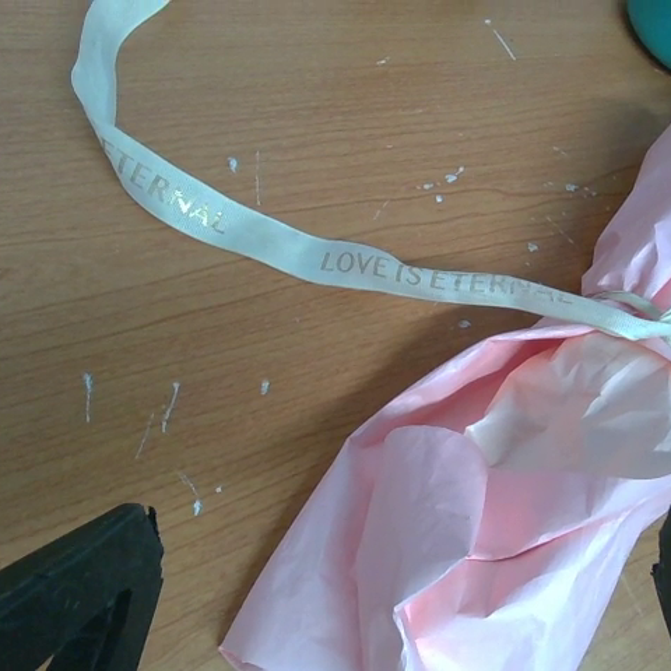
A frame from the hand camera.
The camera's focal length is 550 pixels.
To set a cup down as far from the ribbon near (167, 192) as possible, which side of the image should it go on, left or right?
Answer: right
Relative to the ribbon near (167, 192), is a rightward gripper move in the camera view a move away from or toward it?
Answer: away from
